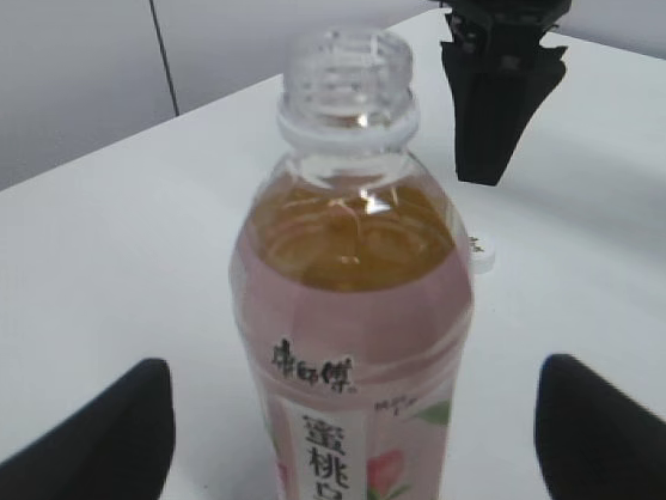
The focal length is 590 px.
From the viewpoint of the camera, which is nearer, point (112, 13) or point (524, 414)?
point (524, 414)

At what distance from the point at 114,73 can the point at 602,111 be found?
454mm

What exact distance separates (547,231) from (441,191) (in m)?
0.07

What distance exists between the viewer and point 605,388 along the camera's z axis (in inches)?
4.03

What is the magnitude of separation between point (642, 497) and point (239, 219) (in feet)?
1.15

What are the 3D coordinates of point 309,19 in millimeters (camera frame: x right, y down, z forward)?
(-29, -277, 700)

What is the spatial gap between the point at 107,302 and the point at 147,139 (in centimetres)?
19.2

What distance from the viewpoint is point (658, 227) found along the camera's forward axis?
386mm

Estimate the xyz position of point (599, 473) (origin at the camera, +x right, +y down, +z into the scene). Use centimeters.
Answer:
(4.2, 3.5, 9.5)

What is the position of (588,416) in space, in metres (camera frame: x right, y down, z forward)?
(0.042, 0.027, 0.097)

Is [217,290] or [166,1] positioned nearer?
[217,290]

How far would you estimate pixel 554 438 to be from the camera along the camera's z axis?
4.40 inches

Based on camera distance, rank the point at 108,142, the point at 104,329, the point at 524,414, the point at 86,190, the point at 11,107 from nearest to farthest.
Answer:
the point at 524,414 < the point at 104,329 < the point at 86,190 < the point at 11,107 < the point at 108,142

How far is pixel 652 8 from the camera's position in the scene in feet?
1.99

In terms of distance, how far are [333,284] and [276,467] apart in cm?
8.0

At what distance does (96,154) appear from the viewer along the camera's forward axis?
484 mm

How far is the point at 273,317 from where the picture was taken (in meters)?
0.13

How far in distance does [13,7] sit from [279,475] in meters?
0.48

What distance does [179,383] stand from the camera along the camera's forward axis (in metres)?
0.31

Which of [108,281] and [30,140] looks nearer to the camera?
[108,281]

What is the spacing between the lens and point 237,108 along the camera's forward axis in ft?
1.76

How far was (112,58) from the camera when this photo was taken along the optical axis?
565mm

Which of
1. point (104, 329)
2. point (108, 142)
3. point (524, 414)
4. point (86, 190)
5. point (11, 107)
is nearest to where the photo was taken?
point (524, 414)
